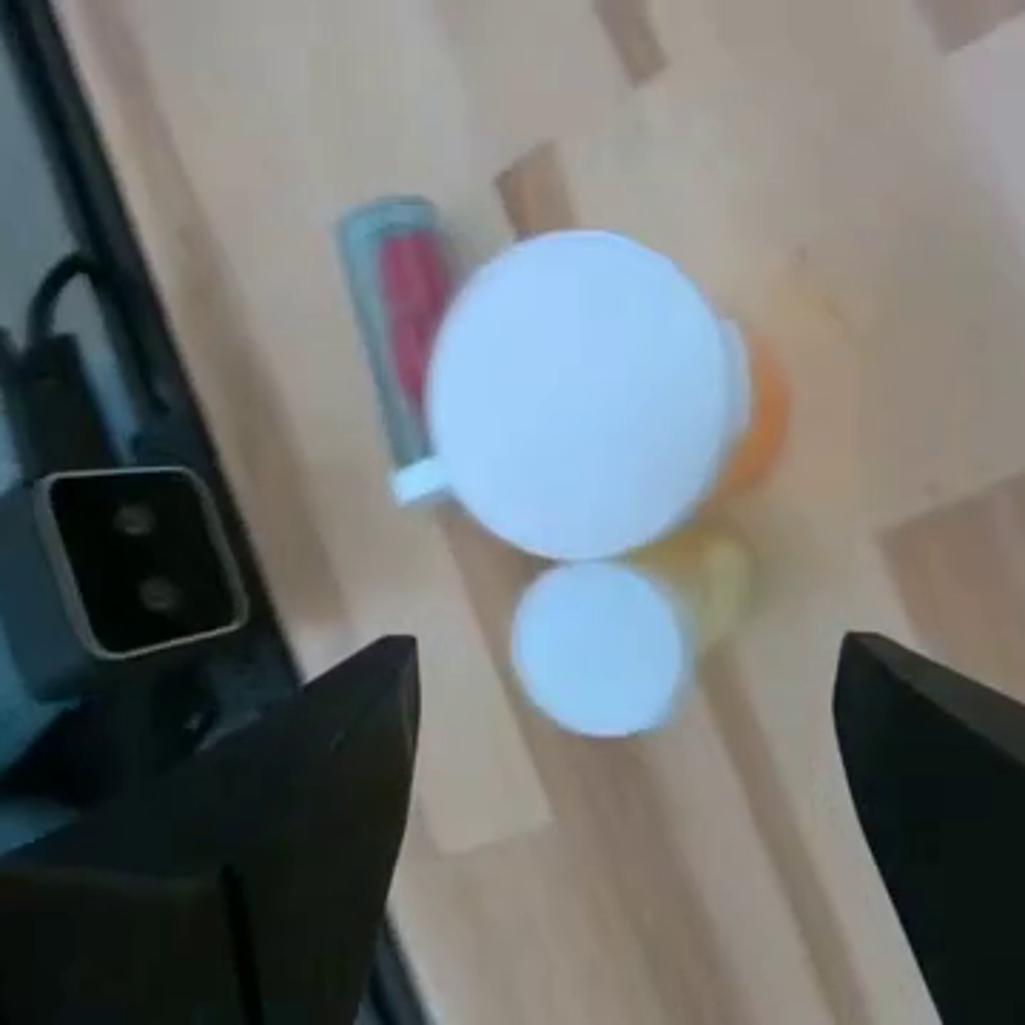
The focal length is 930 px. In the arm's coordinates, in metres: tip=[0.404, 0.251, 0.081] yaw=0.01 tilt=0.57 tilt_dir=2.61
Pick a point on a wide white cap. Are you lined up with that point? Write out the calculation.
Wide white cap: pixel (587, 397)
Where the gripper would land: (703, 637)
Gap right in the picture ≈ -0.015 m
Gap up in the picture ≈ 0.033 m
Picture right, in the arm's axes = (cos(yaw), sin(yaw)) = (cos(0.01), sin(0.01)) = (1.000, 0.010)
Picture up, in the arm's axes = (-sin(yaw), cos(yaw)) = (-0.010, 1.000)
Move = gap right × picture right + gap up × picture up = -0.015 × (1.000, 0.010) + 0.033 × (-0.010, 1.000) = (-0.015, 0.033) m
Target = tip + move = (0.404, 0.251) + (-0.015, 0.033) = (0.389, 0.284) m
Length of the move = √((-0.015)² + 0.033²) = 0.036 m
Lined up (within 0.02 m)? 0.036 ≥ 0.02, so no
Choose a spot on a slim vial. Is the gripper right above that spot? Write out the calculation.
Slim vial: pixel (596, 653)
Where the gripper would land: (703, 637)
Gap right in the picture ≈ -0.015 m
Gap up in the picture ≈ -0.003 m
Picture right, in the arm's axes = (cos(yaw), sin(yaw)) = (cos(0.01), sin(0.01)) = (1.000, 0.010)
Picture up, in the arm's axes = (-sin(yaw), cos(yaw)) = (-0.010, 1.000)
Move = gap right × picture right + gap up × picture up = -0.015 × (1.000, 0.010) + (-0.003) × (-0.010, 1.000) = (-0.015, -0.003) m
Target = tip + move = (0.404, 0.251) + (-0.015, -0.003) = (0.389, 0.248) m
Length of the move = √((-0.015)² + (-0.003)²) = 0.015 m
Lined up (within 0.02 m)? 0.015 < 0.02, so yes
